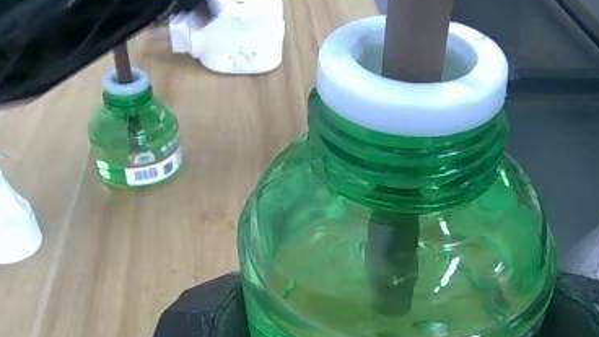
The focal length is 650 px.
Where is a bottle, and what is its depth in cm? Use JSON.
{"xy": [397, 251], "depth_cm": 7.5}
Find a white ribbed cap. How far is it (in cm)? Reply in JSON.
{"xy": [450, 106], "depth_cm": 6.6}
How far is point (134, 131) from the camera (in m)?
0.303
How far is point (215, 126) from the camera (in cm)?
36.3
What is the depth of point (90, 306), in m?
0.254
